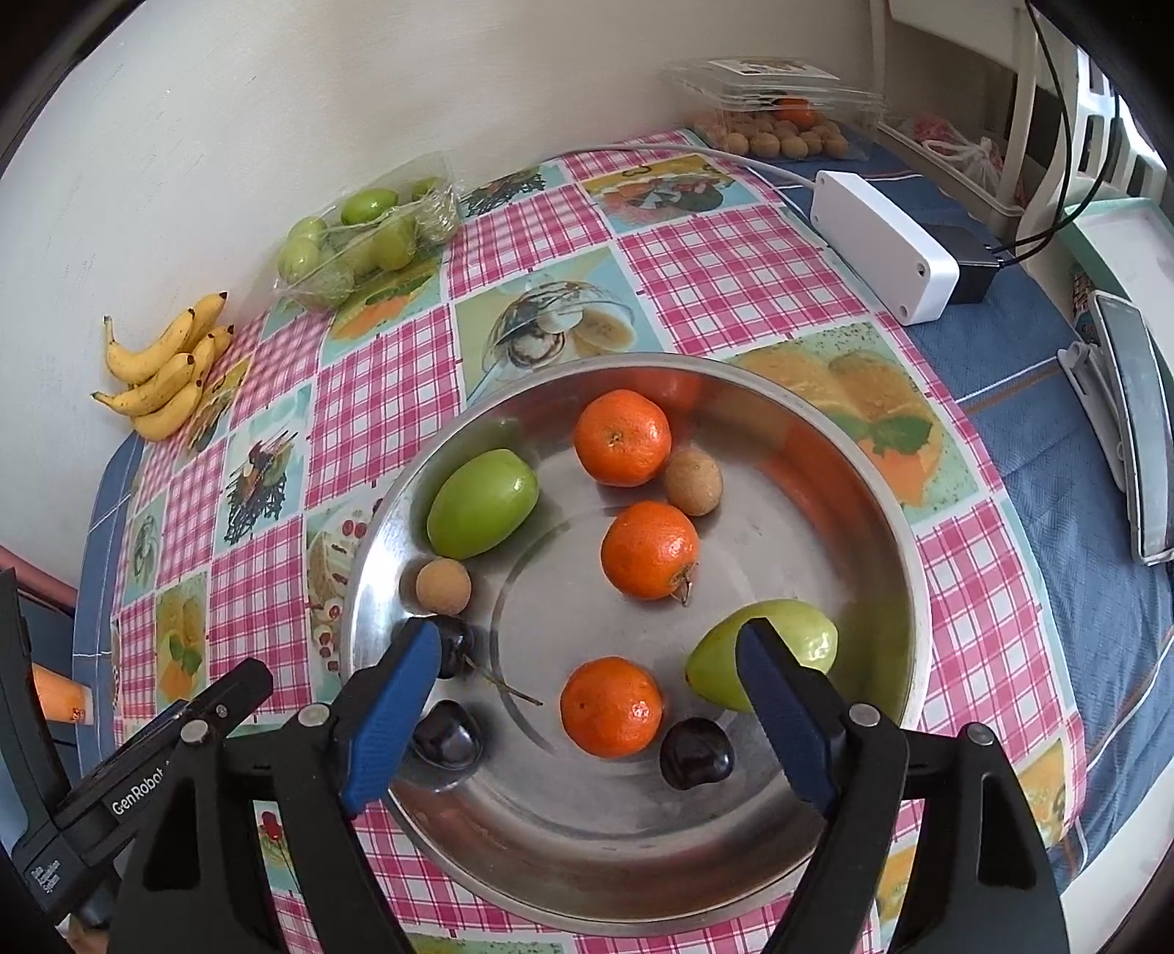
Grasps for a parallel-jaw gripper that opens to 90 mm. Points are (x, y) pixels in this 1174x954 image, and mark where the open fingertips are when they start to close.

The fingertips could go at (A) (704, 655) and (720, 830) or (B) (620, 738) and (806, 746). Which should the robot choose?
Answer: A

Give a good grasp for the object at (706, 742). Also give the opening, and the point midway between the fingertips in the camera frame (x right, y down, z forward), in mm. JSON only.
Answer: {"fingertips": [[651, 804], [739, 696]], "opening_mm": 55, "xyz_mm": [42, 94, 149]}

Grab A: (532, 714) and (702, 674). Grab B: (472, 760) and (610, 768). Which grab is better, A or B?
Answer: A

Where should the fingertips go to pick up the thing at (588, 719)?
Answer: [[610, 784], [616, 630]]

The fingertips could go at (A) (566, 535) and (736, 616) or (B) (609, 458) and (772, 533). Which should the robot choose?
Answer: A

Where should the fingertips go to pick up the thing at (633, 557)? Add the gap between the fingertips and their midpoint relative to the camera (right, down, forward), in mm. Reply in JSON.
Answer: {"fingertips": [[586, 587], [720, 535]], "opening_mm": 58, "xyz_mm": [28, 23, 179]}

